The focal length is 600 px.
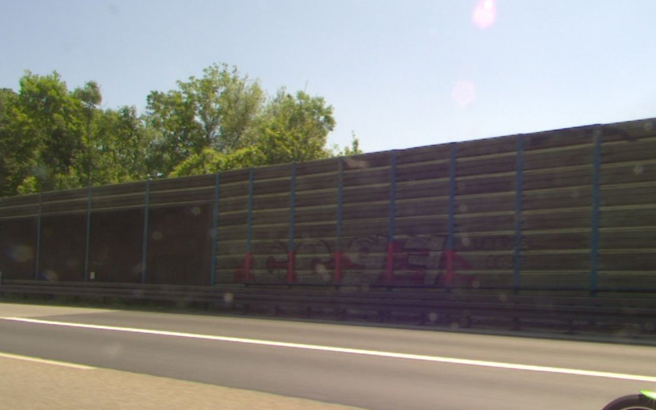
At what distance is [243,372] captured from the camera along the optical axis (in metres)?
8.66

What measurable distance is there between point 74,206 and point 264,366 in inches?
883

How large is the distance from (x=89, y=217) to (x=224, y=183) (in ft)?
28.0

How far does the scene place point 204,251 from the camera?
76.1 ft

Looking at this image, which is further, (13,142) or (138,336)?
(13,142)

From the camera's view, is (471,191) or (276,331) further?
(471,191)

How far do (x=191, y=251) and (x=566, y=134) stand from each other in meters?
14.6

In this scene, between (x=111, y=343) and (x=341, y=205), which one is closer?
(x=111, y=343)

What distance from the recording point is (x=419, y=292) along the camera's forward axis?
55.9 ft

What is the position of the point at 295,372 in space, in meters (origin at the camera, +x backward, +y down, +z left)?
(-8.61, 2.31, 0.45)

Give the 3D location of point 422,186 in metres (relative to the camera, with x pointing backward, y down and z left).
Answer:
(-17.37, -0.53, -2.77)

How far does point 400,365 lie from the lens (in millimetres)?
9288

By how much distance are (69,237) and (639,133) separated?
24.5 m

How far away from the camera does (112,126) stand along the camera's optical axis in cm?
4124

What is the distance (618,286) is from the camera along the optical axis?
44.2 ft

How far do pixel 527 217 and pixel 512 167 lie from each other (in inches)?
54.3

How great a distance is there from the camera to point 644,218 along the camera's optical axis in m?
13.3

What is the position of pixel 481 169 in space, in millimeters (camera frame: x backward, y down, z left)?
(-16191, -938, -4227)

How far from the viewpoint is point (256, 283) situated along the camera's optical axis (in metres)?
21.2

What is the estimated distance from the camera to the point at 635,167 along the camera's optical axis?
44.5ft

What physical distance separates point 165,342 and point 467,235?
8242mm

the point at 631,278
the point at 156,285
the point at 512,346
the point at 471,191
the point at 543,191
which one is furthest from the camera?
the point at 156,285

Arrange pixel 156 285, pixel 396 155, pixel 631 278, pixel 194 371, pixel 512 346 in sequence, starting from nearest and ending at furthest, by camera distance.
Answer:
pixel 194 371 < pixel 512 346 < pixel 631 278 < pixel 396 155 < pixel 156 285
